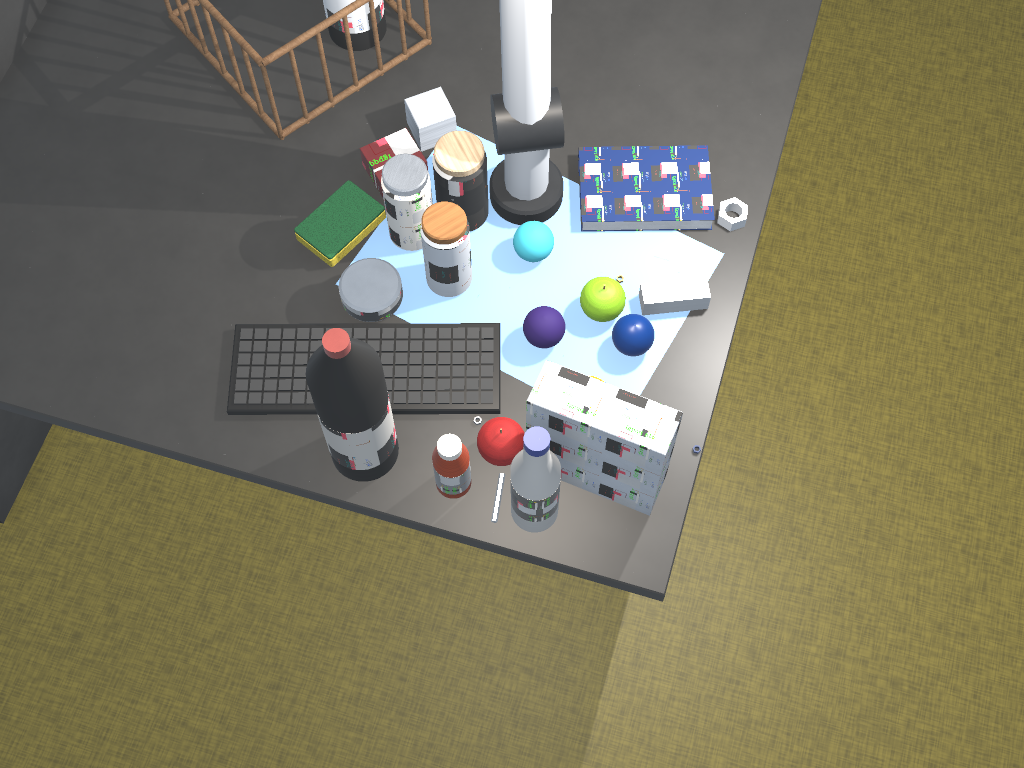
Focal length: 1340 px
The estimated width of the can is 0.08 m.
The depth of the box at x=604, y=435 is 1.55 m.
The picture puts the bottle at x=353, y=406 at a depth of 1.52 m.
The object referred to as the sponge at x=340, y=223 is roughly 0.12 m long.
